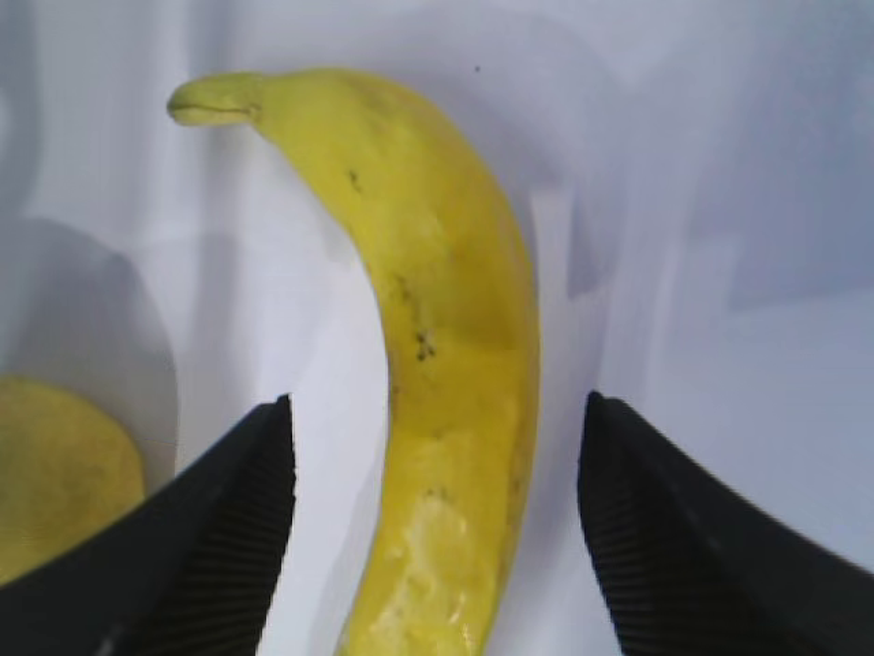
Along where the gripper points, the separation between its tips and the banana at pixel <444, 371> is 0.4 in.
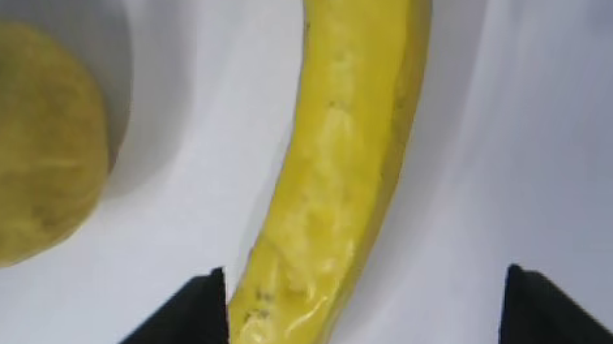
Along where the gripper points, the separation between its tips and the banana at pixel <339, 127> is 2.4 in.
